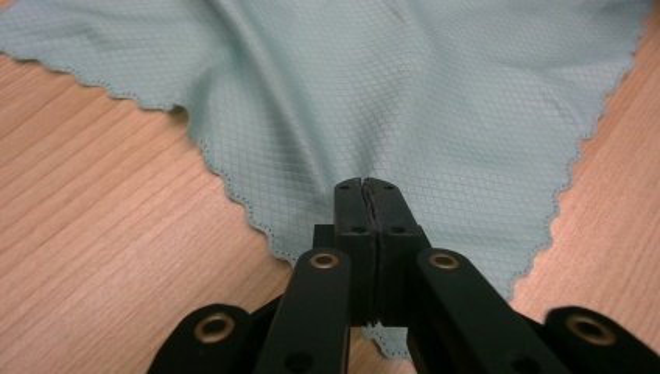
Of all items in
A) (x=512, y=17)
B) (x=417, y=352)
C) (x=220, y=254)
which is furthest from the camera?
(x=512, y=17)

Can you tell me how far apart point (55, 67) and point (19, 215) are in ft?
0.201

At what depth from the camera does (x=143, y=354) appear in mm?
102

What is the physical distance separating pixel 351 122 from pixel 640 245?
0.117 m

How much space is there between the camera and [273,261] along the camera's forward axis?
114mm

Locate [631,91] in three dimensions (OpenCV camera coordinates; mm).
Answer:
(134, -43, 149)

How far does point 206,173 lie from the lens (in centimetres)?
12.3

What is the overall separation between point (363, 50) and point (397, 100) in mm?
28

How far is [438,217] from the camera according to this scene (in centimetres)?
12.3

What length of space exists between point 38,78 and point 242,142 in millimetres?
86

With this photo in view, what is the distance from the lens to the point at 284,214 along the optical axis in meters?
0.120

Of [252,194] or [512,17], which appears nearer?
[252,194]

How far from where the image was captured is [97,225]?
11.4 centimetres

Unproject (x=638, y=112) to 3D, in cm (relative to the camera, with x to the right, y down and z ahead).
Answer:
(13.4, -3.2, 14.5)

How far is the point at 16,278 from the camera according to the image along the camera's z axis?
10.7cm

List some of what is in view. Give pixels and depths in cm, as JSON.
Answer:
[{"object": "cloth", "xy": [403, 84], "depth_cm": 14.2}]

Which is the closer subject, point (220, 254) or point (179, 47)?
point (220, 254)

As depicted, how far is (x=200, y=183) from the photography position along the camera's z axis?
0.122m
